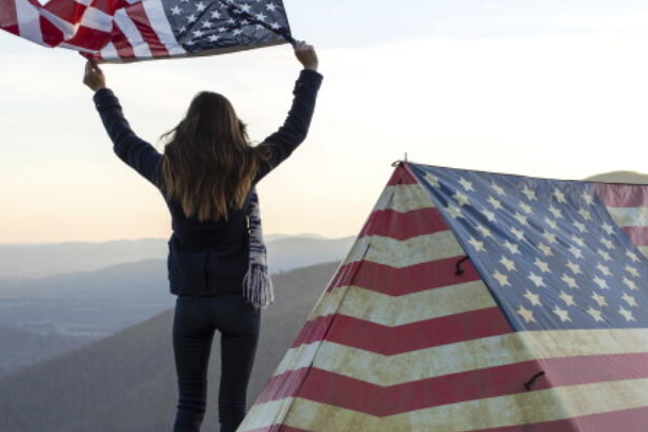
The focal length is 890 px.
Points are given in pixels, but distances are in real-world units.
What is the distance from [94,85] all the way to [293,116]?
128 centimetres

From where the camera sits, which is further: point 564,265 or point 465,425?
point 564,265

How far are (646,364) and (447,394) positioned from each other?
1.38m

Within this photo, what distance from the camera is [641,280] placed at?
239 inches

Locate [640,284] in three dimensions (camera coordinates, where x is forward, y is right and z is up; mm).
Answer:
(6013, 2151, -469)

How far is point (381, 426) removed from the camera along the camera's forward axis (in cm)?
477

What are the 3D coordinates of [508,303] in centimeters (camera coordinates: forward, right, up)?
(500, 104, -50)

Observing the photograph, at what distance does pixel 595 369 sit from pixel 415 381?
1060mm

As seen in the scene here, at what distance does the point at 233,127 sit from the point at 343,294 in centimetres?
117

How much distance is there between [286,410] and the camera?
487cm

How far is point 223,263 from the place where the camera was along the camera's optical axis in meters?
5.03

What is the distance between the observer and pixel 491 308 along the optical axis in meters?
4.99

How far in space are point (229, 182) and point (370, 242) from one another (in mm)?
984

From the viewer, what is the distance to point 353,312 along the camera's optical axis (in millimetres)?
5175

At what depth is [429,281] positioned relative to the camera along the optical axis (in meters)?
5.18

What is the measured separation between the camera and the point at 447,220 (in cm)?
528

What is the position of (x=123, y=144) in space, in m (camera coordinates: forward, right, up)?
(5.28, -1.18, 0.42)

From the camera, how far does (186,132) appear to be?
4.96 meters

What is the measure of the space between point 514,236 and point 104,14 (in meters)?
3.06

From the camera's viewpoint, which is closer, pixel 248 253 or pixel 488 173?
pixel 248 253

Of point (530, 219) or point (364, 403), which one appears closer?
point (364, 403)
